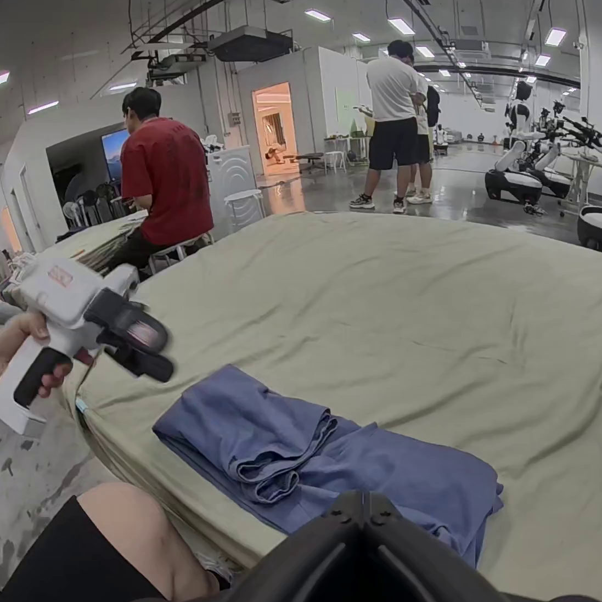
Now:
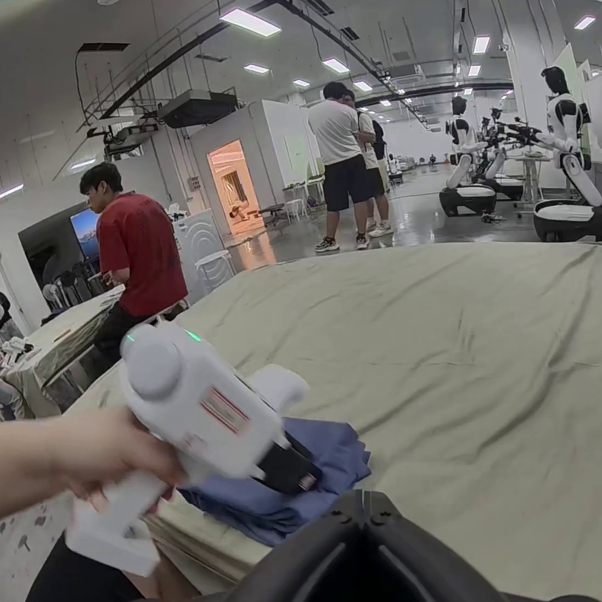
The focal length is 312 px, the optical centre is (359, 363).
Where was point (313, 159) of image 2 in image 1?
[361, 115]
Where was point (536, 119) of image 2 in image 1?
[600, 123]
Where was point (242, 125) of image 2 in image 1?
[293, 68]
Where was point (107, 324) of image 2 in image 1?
[124, 249]
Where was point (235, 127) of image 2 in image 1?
[286, 69]
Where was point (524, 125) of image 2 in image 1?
[590, 127]
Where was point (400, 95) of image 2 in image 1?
[460, 68]
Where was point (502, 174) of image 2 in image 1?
[552, 168]
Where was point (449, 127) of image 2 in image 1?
[509, 110]
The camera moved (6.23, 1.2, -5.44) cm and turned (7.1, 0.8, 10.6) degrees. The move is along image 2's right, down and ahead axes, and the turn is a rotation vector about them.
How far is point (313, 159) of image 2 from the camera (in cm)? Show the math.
Same point in image 1: (361, 115)
Lens distortion: too large to triangulate
Depth by eye ≈ 727.9 cm
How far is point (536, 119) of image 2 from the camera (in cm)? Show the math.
Same point in image 1: (600, 123)
Lens distortion: too large to triangulate
Depth by eye ≈ 384.9 cm
